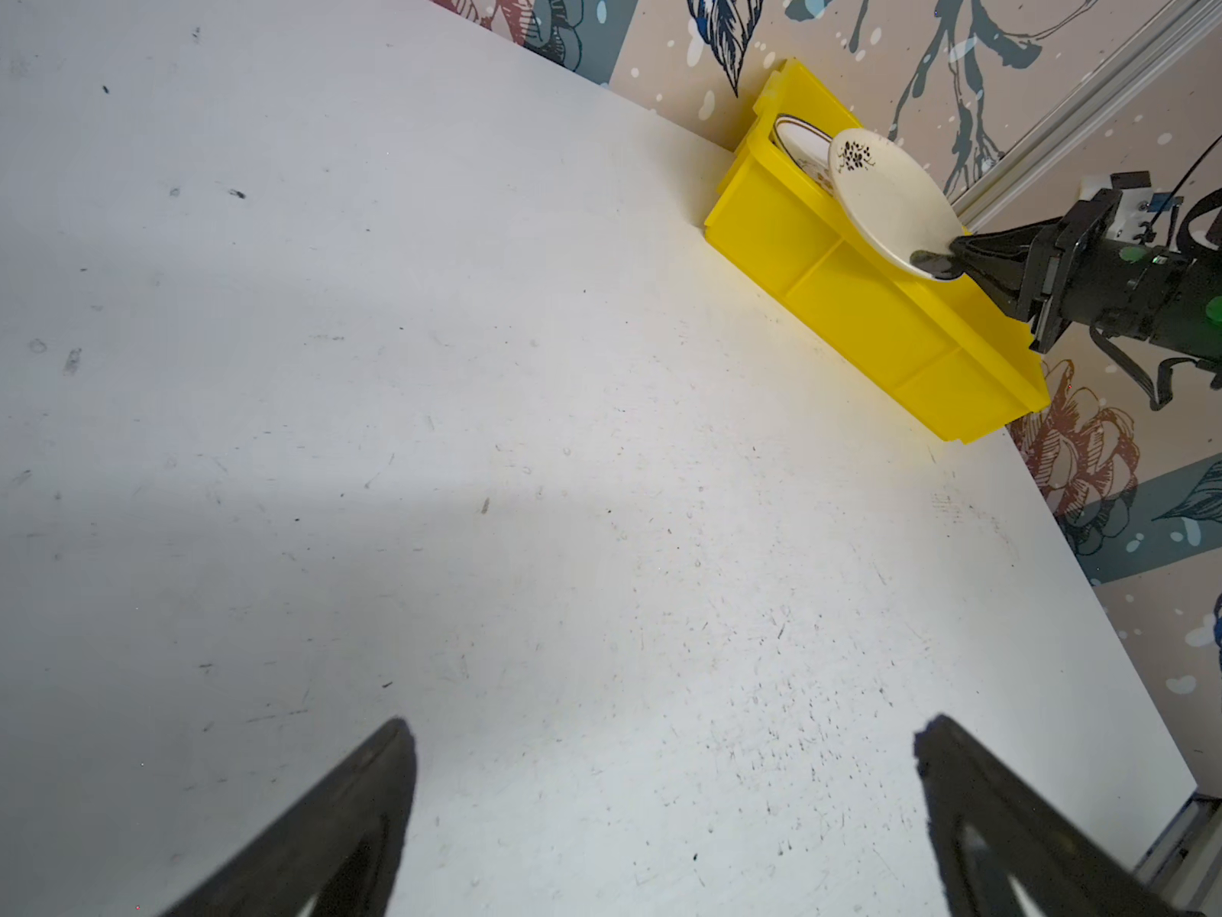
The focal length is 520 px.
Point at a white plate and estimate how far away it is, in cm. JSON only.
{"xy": [890, 196], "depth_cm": 45.3}
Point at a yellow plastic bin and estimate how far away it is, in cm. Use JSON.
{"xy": [920, 332], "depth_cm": 47.1}
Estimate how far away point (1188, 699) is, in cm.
56.5
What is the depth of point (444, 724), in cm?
20.4
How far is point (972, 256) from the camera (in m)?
0.430
